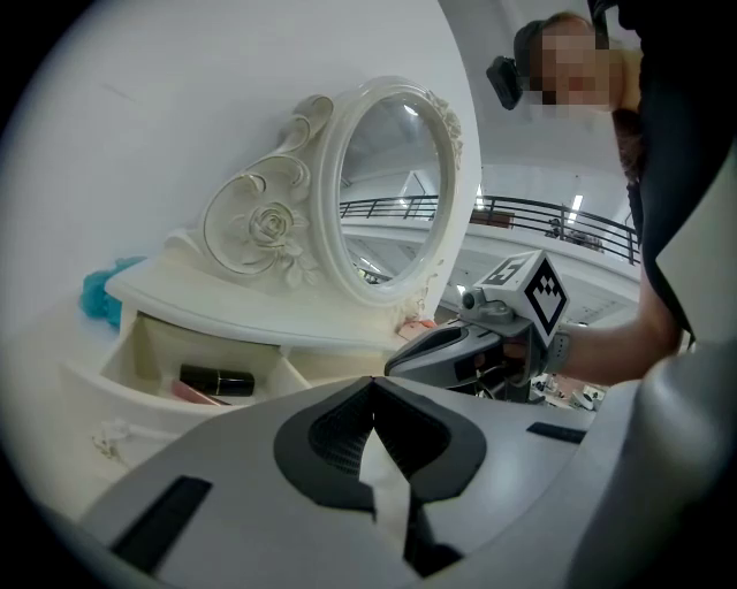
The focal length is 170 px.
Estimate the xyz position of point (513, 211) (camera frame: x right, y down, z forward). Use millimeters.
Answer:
(2687, -1559, 2560)

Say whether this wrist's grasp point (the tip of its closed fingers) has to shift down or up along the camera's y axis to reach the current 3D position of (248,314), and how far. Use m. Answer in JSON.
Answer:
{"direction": "up", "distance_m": 0.033}

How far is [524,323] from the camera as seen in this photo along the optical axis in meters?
0.117

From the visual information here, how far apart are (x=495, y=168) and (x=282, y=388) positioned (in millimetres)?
5113

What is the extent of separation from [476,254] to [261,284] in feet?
11.172

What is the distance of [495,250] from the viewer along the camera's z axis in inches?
97.02

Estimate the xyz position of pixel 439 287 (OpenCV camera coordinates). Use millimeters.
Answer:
(298, -28, 723)

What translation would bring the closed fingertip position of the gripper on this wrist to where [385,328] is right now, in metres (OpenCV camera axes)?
(0.036, 0.052, 0.406)

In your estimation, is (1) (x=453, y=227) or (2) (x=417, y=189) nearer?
(1) (x=453, y=227)

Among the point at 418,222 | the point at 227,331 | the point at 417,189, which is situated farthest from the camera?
the point at 417,189

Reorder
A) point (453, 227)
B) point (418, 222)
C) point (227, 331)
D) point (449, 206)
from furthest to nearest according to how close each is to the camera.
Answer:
point (418, 222) → point (453, 227) → point (449, 206) → point (227, 331)

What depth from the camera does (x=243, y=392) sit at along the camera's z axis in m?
0.136

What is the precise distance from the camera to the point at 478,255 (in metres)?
2.843

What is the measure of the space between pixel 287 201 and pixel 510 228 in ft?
11.731

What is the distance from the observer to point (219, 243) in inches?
6.95

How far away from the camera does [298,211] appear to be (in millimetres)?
244

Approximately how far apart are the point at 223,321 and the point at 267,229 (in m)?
0.145

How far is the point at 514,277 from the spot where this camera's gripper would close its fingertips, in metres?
0.142

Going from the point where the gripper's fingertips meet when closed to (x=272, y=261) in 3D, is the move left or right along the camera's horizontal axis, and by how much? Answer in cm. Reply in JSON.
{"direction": "left", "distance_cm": 15.3}

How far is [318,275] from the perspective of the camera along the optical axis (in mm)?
305

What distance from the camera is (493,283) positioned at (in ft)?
0.523

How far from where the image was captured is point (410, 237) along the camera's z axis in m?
3.639

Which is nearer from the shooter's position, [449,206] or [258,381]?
[258,381]

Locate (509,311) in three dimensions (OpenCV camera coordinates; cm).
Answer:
(12.6, 1.6, 13.3)

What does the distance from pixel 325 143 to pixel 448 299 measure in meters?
5.103

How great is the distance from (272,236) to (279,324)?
126 mm

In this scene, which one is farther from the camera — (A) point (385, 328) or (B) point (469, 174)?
(B) point (469, 174)
